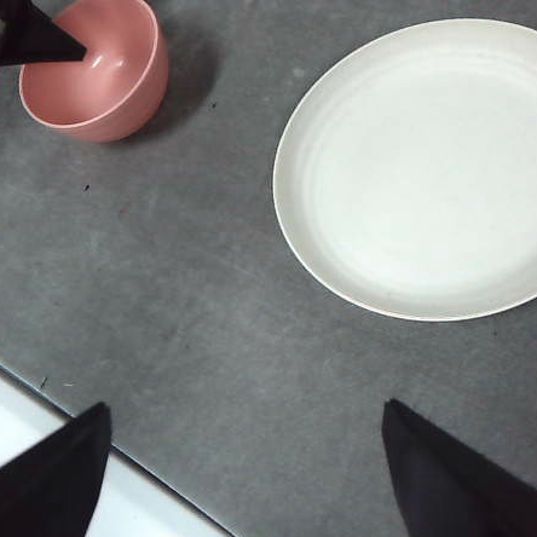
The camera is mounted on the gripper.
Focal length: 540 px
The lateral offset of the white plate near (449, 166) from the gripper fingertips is 5.1in to the right.
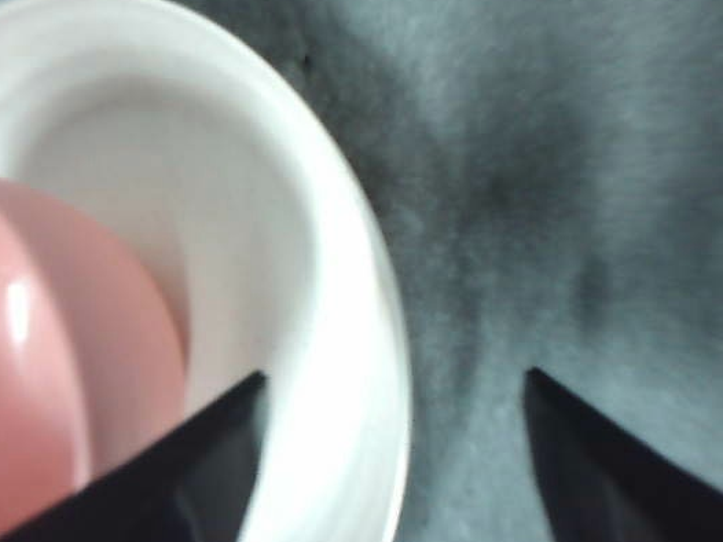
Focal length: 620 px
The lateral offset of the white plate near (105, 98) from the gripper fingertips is 3.6in to the left.
